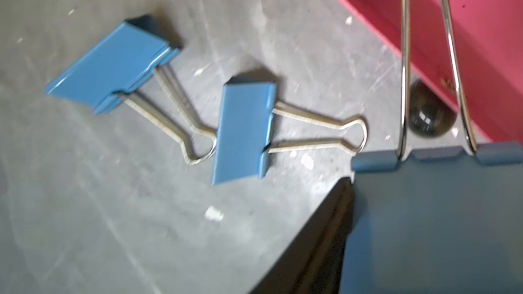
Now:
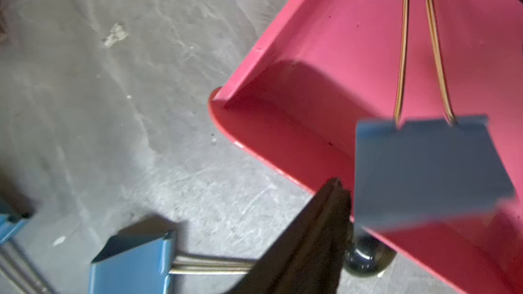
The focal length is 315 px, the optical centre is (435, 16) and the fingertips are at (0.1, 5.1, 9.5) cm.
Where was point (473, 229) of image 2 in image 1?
[516, 128]
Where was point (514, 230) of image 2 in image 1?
out of view
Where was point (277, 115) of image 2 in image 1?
[361, 0]
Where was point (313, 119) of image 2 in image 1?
[389, 11]
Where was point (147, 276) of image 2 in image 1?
[257, 109]
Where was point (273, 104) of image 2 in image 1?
out of view
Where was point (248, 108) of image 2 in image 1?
out of view
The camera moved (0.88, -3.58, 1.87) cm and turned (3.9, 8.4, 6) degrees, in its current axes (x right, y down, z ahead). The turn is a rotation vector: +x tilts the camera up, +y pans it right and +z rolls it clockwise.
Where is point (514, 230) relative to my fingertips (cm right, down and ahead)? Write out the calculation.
Same point in image 1: out of view, so can't triangulate
Depth by eye ≈ 17.9 cm
Right of the camera ≈ 4.4 cm
Down from the camera ≈ 11.4 cm
From the fingertips = (right, down, depth) − fingertips = (4.4, 11.4, 17.9) − (0.1, 5.1, 9.5) = (4.3, 6.3, 8.4) cm
Between the fingers? no
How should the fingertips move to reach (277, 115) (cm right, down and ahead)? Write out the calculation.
Same point in image 1: (361, 0)
Lens distortion: small, but non-square pixels can throw off triangulation
Depth by eye ≈ 14.9 cm
Right of the camera ≈ -7.5 cm
Down from the camera ≈ 4.4 cm
From the fingertips = (right, down, depth) − fingertips = (-7.5, 4.4, 14.9) − (0.1, 5.1, 9.5) = (-7.6, -0.7, 5.4) cm
Between the fingers? no
